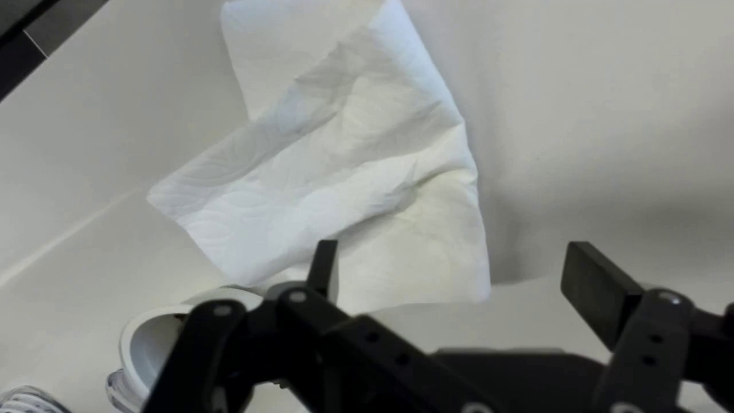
The camera is separated from the spot at (x=418, y=258) by 10.8 inches.
Looking through the camera, the spot at (x=34, y=24) is about 11.6 inches away.
The distance between the lens and the spot at (x=356, y=236) is 11.0 inches.
The spot at (x=158, y=351) is more remote from the camera than the spot at (x=278, y=268) by 3.7 inches.
The picture puts the spot at (x=528, y=118) at a depth of 8.6 inches.
The picture puts the spot at (x=224, y=193) at a depth of 9.1 inches.
